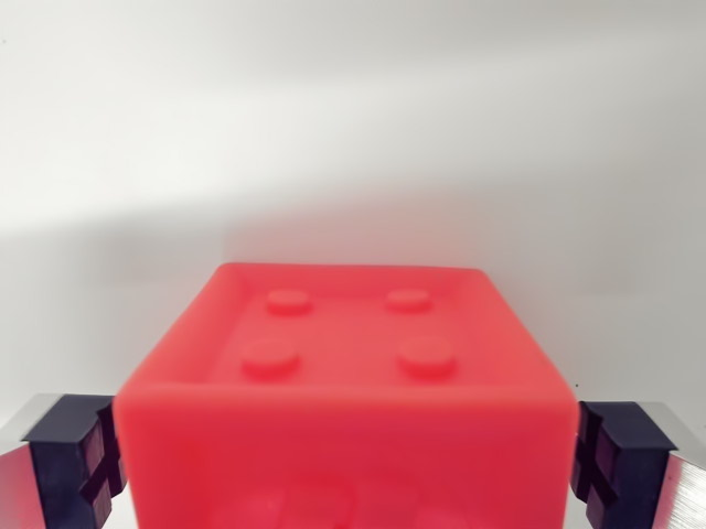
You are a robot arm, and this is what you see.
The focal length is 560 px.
Measured from the camera, point (88, 228) is 112mm away.
Looking through the camera, point (359, 511) is about 71mm away.
The camera sees point (549, 474) at a depth of 71mm.
Between point (423, 248) and point (242, 408), the one that comes first in depth is point (242, 408).
Point (359, 511) and point (431, 155) are 65mm apart.
In camera coordinates, point (259, 107) has a depth of 105mm.
From the look of it, point (431, 155) is 107mm from the camera.
